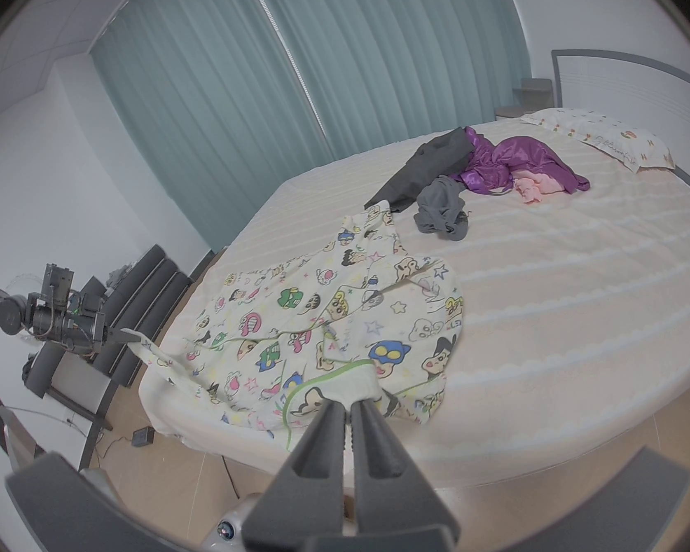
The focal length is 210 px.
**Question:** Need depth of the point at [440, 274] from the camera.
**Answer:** 295 millimetres

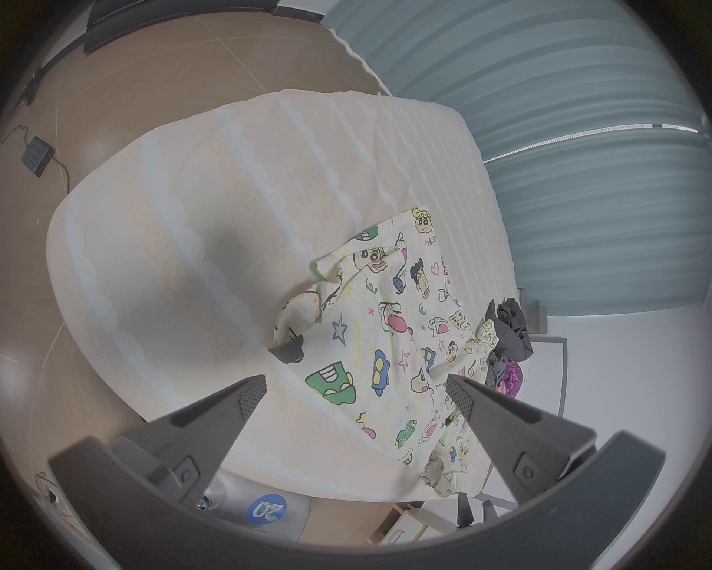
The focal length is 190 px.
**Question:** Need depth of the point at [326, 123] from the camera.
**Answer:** 194 millimetres

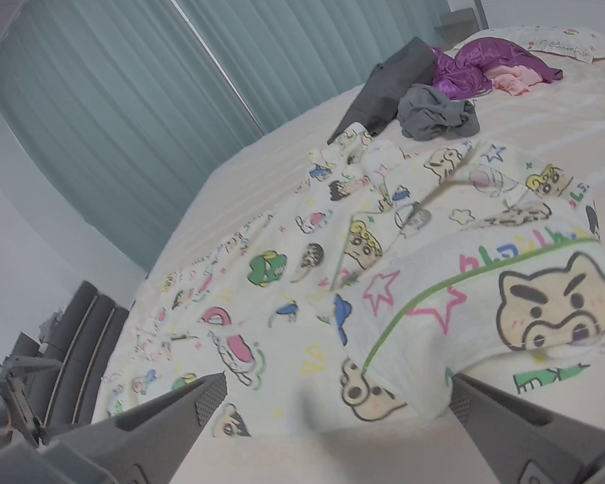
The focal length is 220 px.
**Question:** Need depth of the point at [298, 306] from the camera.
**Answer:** 179 millimetres

